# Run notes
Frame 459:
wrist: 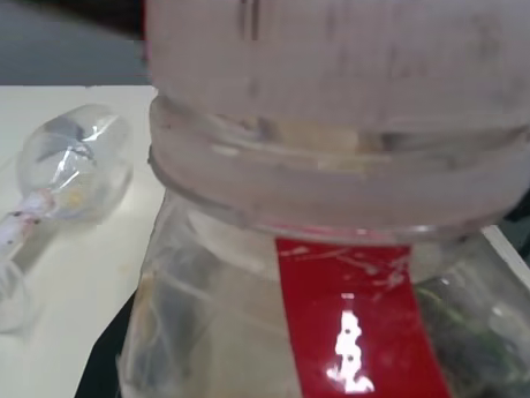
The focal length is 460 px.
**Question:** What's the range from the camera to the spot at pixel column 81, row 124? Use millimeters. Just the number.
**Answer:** 309

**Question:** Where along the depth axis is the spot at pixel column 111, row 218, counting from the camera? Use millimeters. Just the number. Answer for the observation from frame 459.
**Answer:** 322

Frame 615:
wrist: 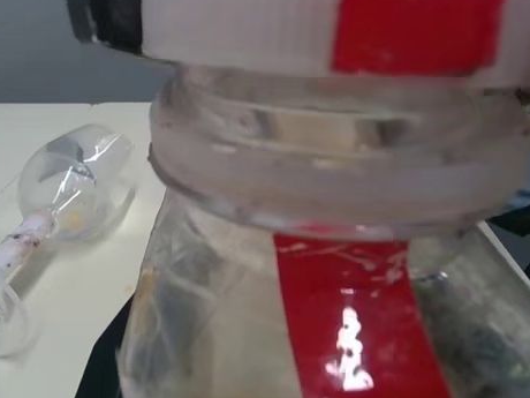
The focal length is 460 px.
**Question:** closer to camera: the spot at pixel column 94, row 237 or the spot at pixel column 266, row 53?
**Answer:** spot at pixel column 266, row 53

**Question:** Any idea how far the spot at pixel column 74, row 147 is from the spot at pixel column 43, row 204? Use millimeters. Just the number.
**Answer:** 44

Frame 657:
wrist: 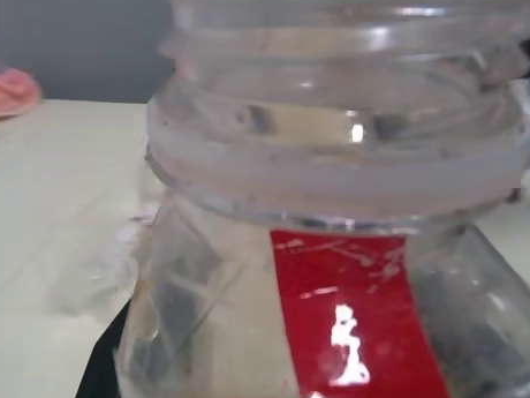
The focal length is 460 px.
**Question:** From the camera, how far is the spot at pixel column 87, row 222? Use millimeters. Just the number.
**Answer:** 369

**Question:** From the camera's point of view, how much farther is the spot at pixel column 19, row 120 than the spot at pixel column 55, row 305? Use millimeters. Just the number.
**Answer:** 336

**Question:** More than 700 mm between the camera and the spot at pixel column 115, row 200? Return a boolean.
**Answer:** False

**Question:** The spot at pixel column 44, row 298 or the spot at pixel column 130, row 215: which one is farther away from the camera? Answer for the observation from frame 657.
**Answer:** spot at pixel column 130, row 215

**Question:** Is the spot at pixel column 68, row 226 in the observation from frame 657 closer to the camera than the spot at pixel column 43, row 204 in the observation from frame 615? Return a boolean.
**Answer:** False

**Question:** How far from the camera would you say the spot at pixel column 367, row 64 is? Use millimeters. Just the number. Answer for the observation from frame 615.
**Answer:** 61

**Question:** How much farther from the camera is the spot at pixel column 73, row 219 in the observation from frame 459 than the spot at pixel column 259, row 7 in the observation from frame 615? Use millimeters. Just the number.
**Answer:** 237

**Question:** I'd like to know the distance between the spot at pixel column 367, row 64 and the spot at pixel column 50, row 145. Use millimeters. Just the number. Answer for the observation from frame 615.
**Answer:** 297

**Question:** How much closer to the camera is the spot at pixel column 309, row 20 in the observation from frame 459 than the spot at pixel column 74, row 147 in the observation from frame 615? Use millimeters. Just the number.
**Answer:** 233

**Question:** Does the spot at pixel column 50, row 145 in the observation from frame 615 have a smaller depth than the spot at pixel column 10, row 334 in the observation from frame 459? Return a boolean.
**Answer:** False

